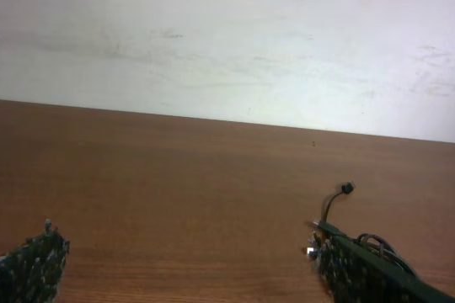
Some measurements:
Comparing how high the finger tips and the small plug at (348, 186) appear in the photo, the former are lower.
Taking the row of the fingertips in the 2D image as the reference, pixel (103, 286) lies below it.
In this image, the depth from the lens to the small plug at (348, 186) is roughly 0.44m.
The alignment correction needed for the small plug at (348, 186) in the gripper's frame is 0.24m right and 0.17m down.
